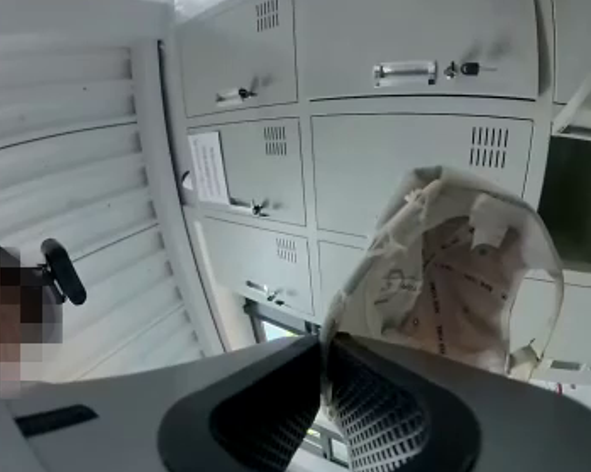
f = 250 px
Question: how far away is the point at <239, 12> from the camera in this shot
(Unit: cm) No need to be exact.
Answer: 48 cm

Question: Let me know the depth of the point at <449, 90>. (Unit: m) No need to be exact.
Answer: 0.33 m

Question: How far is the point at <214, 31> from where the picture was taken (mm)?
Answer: 537 mm

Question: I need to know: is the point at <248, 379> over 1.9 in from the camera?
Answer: yes

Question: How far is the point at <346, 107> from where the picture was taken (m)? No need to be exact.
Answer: 0.45 m

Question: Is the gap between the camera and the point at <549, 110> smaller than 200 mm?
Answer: no

